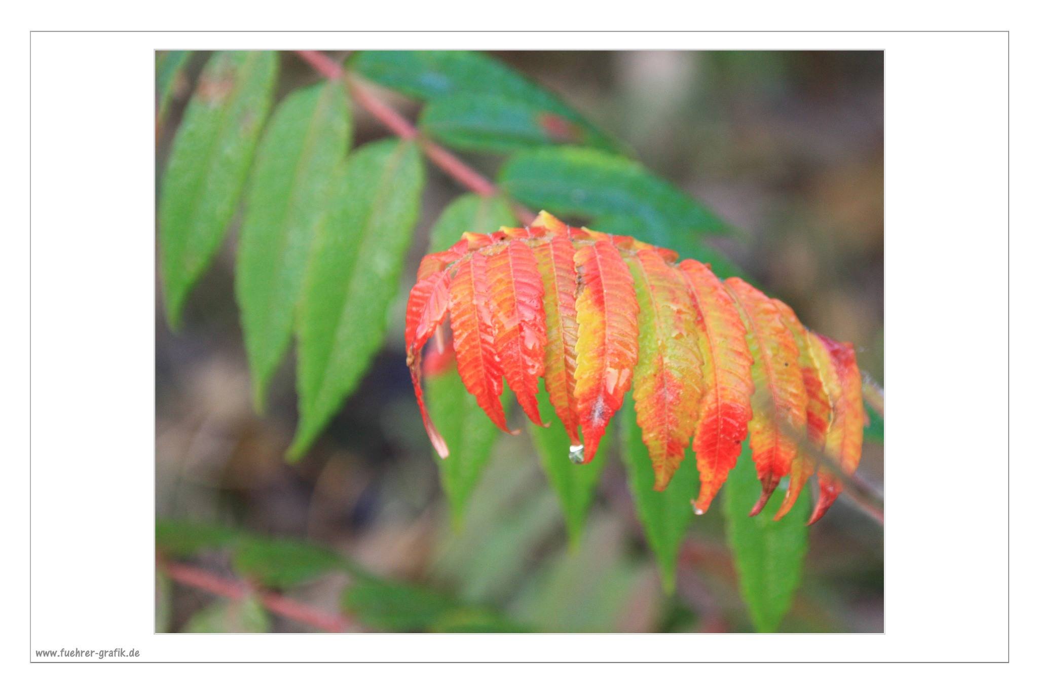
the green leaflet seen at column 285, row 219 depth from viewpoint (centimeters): 32
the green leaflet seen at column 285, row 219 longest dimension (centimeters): 10
